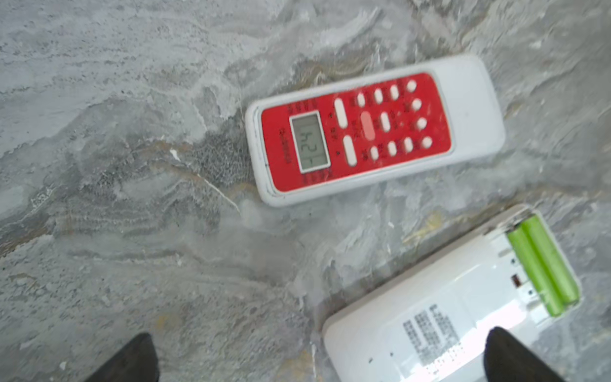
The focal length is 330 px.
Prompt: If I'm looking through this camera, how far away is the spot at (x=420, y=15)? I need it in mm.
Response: 190 millimetres

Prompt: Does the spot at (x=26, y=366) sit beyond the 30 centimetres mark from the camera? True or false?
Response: False

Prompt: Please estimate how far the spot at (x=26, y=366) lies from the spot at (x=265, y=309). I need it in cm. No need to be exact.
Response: 12 centimetres

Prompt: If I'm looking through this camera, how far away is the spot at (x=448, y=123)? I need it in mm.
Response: 169 millimetres

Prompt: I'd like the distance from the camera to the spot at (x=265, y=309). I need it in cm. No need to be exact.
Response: 18 centimetres

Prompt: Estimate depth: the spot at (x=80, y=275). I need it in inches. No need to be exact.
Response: 7 inches

